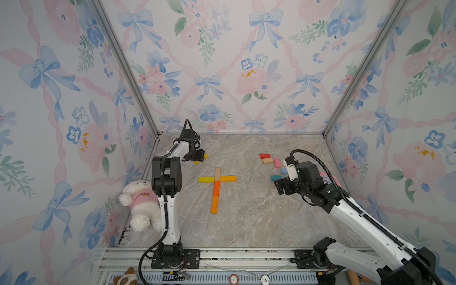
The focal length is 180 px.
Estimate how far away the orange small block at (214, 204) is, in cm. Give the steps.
Real span ≈ 8.9 cm
Endpoints: (214, 195), (214, 213)
Apparent span = 213 - 195 = 18 px
Distance from the camera = focal length · real span / apparent span = 180 · 8.9 / 18 = 89.0 cm
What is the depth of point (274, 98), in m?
1.059
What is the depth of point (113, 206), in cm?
81.6
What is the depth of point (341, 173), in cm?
108.7
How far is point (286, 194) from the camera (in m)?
0.699
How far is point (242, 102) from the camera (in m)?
1.081
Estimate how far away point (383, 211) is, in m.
0.794
